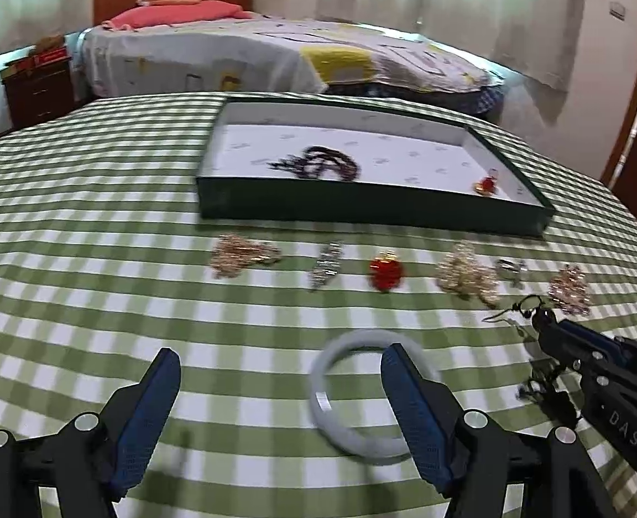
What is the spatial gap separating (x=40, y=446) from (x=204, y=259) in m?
0.164

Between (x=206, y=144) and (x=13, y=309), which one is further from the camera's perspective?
(x=206, y=144)

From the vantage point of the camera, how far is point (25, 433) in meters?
0.101

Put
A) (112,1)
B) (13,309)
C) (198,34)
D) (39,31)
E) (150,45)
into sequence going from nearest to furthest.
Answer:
(13,309) → (198,34) → (150,45) → (39,31) → (112,1)

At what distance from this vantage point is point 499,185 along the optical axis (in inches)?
14.34

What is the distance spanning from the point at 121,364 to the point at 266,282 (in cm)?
9.8

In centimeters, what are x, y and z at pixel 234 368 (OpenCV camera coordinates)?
(-4.1, 5.4, 15.8)

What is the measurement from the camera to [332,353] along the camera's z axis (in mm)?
168

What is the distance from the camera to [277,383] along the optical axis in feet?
0.512

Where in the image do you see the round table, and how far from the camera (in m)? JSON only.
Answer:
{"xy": [29, 239], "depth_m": 0.198}

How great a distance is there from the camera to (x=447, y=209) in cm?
26.1

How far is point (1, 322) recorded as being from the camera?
5.52 inches

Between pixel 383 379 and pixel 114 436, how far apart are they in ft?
0.284

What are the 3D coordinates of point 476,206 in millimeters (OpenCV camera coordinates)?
(134, -44, 261)

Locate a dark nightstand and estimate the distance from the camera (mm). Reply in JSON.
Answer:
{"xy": [37, 89], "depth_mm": 1272}

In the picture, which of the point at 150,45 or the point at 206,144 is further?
the point at 150,45

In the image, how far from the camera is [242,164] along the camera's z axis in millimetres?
310

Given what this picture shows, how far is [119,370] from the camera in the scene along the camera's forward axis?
14.3cm

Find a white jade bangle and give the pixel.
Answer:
(332, 415)

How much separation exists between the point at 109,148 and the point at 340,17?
83.85 inches

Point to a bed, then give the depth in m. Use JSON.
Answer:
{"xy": [277, 57], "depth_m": 0.624}
